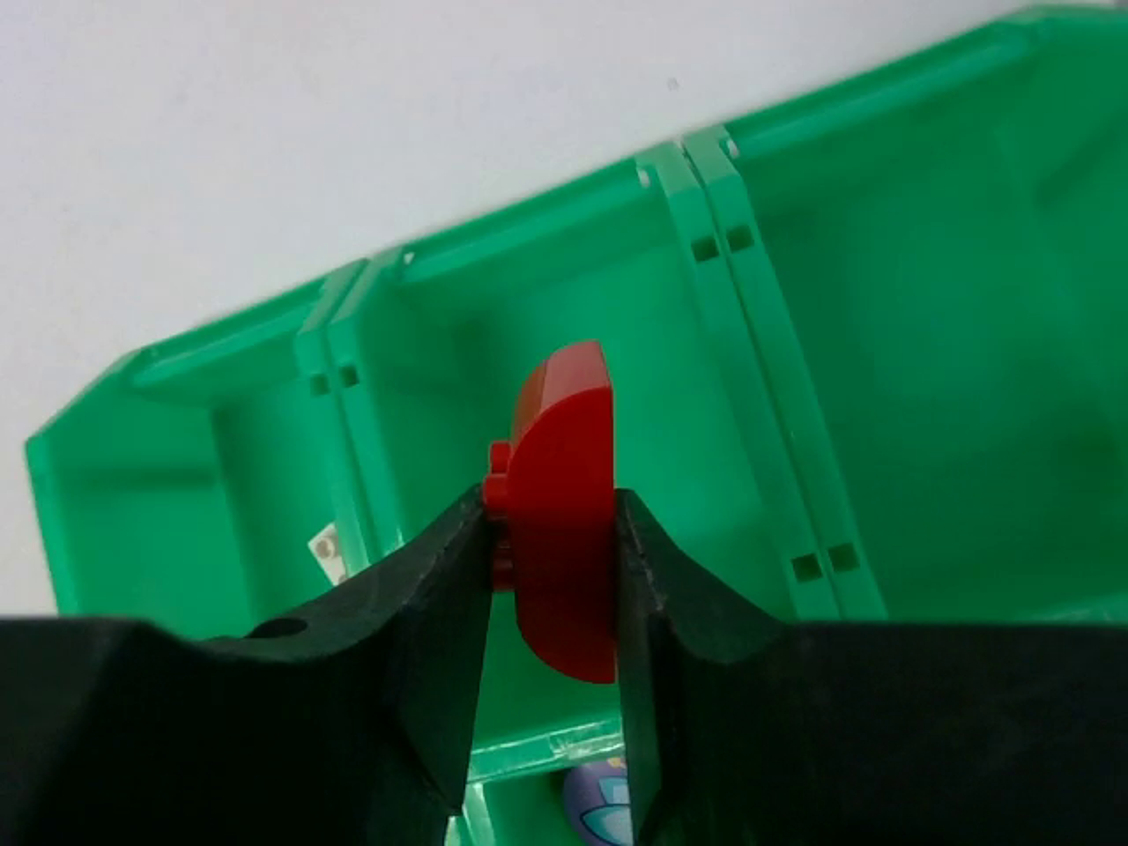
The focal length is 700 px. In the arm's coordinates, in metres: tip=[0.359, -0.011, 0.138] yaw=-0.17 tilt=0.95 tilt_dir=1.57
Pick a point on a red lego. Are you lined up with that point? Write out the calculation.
Red lego: at (564, 512)
Going straight down, the gripper lands at: (553, 505)
Offset right in the picture ≈ 0.008 m
Offset up in the picture ≈ 0.000 m
Picture right, in the arm's axes = (cos(yaw), sin(yaw)) = (cos(-0.17), sin(-0.17)) = (0.986, -0.169)
Picture up, in the arm's axes = (-sin(yaw), cos(yaw)) = (0.169, 0.986)
Move = offset right × picture right + offset up × picture up = 0.008 × (0.986, -0.169) + 0.000 × (0.169, 0.986) = (0.008, -0.001) m
New position = tip + move = (0.359, -0.011) + (0.008, -0.001) = (0.367, -0.012) m
Length of the move = √(0.008² + (-0.001)²) = 0.008 m
Lined up (within 0.02 m)? 0.008 < 0.02, so yes
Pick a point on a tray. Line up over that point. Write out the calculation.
Tray: at (741, 265)
Going straight down, the gripper lands at: (553, 505)
Offset right in the picture ≈ 0.039 m
Offset up in the picture ≈ 0.062 m
Picture right, in the arm's axes = (cos(yaw), sin(yaw)) = (cos(-0.17), sin(-0.17)) = (0.986, -0.169)
Picture up, in the arm's axes = (-sin(yaw), cos(yaw)) = (0.169, 0.986)
Move = offset right × picture right + offset up × picture up = 0.039 × (0.986, -0.169) + 0.062 × (0.169, 0.986) = (0.049, 0.055) m
New position = tip + move = (0.359, -0.011) + (0.049, 0.055) = (0.408, 0.044) m
Length of the move = √(0.049² + 0.055²) = 0.074 m
Lined up to begin with (within 0.02 m)? 0.074 ≥ 0.02, so no
